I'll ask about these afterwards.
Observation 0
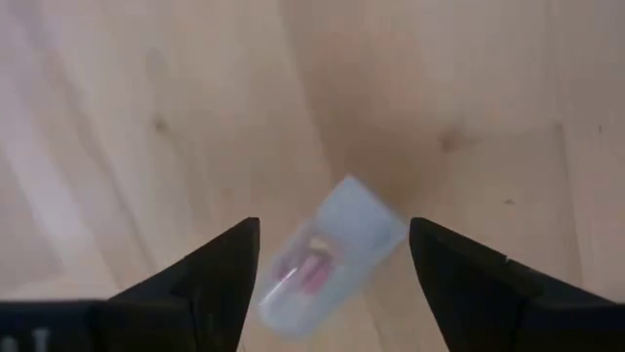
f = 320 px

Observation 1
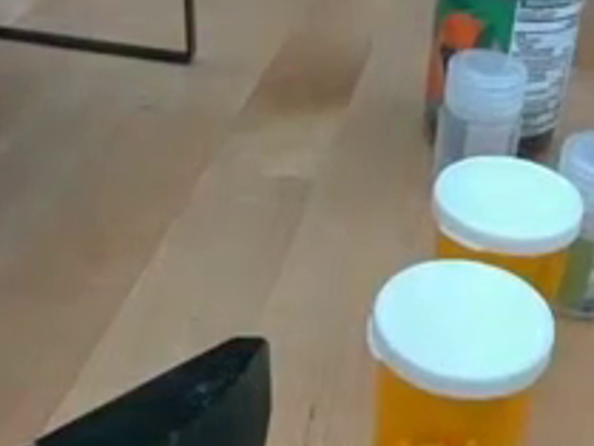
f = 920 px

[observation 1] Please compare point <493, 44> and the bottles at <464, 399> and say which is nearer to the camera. the bottles at <464, 399>
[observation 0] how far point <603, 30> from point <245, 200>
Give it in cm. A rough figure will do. 15 centimetres
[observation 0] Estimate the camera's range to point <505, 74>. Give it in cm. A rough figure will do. 12 centimetres
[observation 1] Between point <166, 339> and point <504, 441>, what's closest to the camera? point <504, 441>
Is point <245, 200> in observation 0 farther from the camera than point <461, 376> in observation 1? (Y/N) N
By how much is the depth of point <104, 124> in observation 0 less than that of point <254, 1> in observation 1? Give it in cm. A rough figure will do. 46 centimetres
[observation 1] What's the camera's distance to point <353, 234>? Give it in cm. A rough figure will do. 38 centimetres
